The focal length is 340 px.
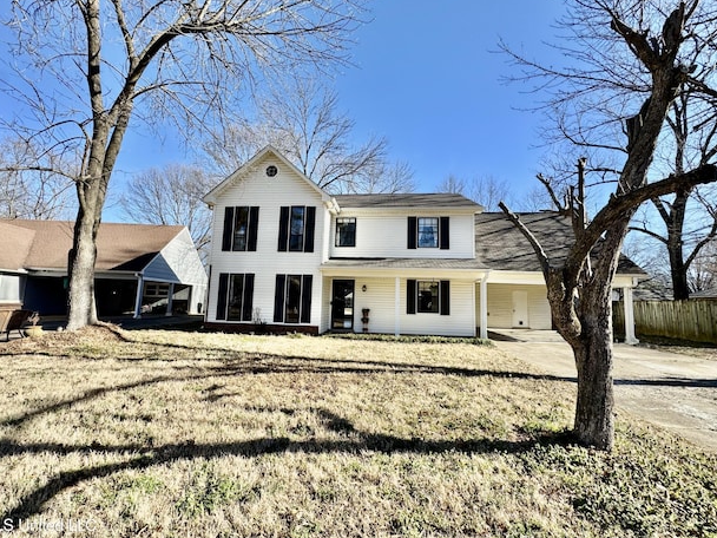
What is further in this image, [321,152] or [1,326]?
[321,152]

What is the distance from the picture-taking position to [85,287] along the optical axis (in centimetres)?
997

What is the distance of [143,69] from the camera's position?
32.9 ft

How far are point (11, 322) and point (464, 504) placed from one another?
474 inches

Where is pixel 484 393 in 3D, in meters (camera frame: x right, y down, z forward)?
(2.10, 2.08, 5.68)

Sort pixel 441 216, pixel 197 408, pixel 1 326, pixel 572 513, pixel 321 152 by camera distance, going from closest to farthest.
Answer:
pixel 572 513 → pixel 197 408 → pixel 1 326 → pixel 441 216 → pixel 321 152

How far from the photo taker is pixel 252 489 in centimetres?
272

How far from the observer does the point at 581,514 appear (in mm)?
2563

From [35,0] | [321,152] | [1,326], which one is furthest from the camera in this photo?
[321,152]

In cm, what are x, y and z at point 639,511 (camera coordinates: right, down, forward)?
(216, 186, 262)

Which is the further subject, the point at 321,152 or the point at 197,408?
the point at 321,152

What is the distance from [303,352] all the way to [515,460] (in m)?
6.49

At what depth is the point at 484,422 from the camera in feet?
14.2

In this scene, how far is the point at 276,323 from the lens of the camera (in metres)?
13.4

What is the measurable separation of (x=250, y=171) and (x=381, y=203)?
5791mm

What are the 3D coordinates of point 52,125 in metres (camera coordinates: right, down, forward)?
(-6.37, -2.98, 7.00)

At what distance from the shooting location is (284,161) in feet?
45.3

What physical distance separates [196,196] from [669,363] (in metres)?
31.8

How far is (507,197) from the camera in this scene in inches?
1199

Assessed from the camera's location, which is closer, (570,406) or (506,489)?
(506,489)

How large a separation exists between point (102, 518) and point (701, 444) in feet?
19.9

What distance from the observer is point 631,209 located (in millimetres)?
3390

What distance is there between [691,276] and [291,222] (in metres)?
43.2
